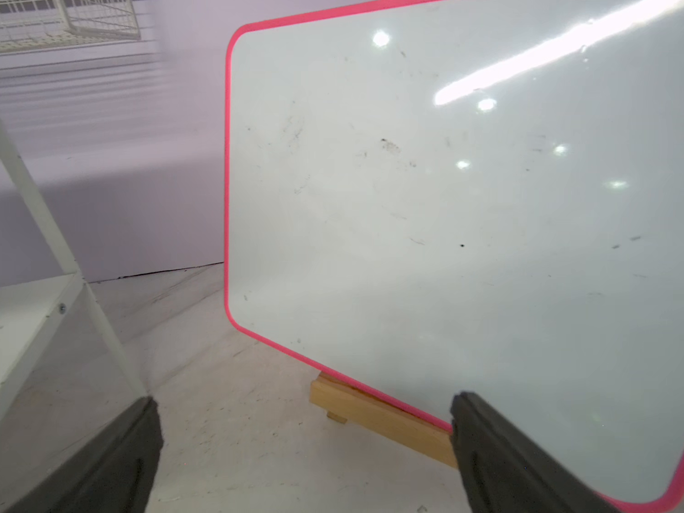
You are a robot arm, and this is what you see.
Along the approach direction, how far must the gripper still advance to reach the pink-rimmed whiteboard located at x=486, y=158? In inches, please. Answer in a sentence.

Projected onto the approach axis, the distance from the fingertips to the pink-rimmed whiteboard located at x=486, y=158 comes to 5 in.

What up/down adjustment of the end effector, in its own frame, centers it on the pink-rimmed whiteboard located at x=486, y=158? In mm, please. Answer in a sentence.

In the gripper frame, the vertical correction needed to align with the pink-rimmed whiteboard located at x=486, y=158 is 44 mm up.

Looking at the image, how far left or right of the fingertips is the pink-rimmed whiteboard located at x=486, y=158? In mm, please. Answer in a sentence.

The left-right offset of the pink-rimmed whiteboard located at x=486, y=158 with respect to the end effector is 111 mm to the right.

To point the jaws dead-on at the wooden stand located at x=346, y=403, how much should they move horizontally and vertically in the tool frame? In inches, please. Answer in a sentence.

The sideways and vertical offset from the gripper's axis to the wooden stand located at x=346, y=403 is 1 in to the right and 6 in down.

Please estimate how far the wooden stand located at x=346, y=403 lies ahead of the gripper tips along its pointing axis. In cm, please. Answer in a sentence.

For the fingertips to be even with the wooden stand located at x=346, y=403, the arm must advance 11 cm.

